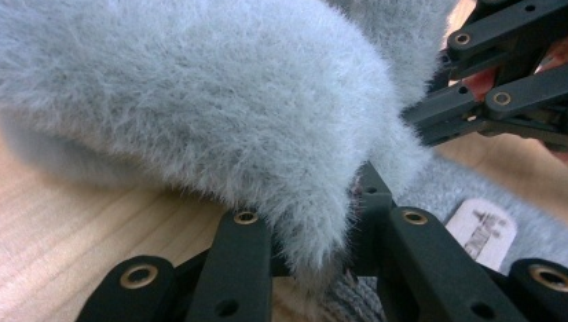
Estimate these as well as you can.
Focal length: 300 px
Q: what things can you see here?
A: there's a fluffy grey item, some grey fabric with a pale tag, and black gripper parts with brass-coloured fasteners.
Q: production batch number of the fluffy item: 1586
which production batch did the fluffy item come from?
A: the fluffy item came from batch 1586.
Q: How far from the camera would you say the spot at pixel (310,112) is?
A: That's 7.8 cm.
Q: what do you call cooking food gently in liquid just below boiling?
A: simmering
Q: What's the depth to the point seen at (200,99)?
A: 7.3 cm.
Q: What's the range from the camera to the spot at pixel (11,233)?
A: Approximately 10.2 cm.
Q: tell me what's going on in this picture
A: it's a close-up of black gripper fingers at a soft, fuzzy grey item, with more black jointed parts off to the right.
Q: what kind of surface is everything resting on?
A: a light wooden surface
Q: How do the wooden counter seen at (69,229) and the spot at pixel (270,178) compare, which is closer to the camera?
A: That's the spot at pixel (270,178).
